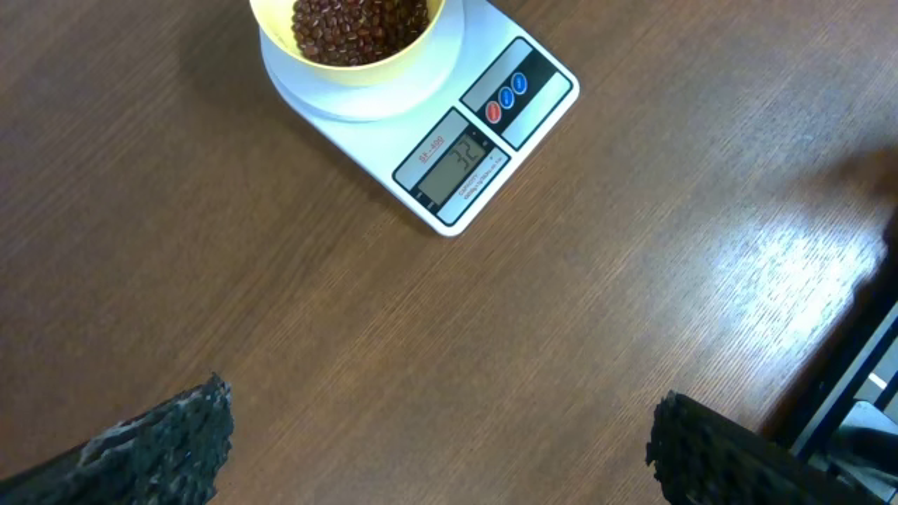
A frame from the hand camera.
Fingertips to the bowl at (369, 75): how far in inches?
9.1 inches.

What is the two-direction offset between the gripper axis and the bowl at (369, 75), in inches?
Left: 1.9 inches, then up: 1.9 inches.

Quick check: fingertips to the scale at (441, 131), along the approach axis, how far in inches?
10.0 inches.

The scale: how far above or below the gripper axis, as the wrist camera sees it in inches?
Up: 0.3 inches.

